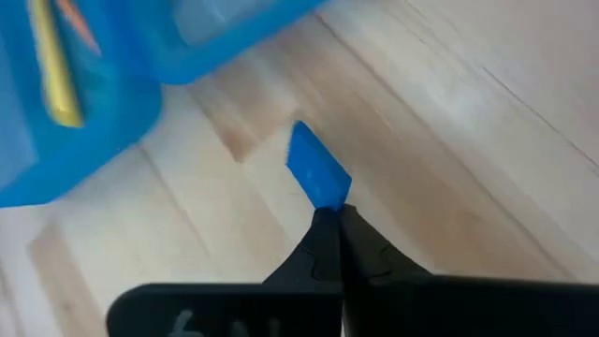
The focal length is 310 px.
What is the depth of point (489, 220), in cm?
11.3
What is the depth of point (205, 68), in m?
0.147
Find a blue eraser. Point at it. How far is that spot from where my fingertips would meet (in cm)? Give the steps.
Where the fingertips would meet: pixel (332, 222), depth ~ 10.9 cm
Blue eraser: pixel (325, 191), depth ~ 12.1 cm
Ahead = object depth - fingertip depth = 12.1 - 10.9 = 1.2 cm
Right of the fingertips ~ -0.2 cm
Down from the fingertips ~ -1.0 cm
Straight-line distance = sqrt(ahead**2 + right**2 + down**2) = sqrt(1.2**2 + (-0.2)**2 + (-1.0)**2) = 1.6 cm
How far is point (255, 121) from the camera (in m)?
0.154
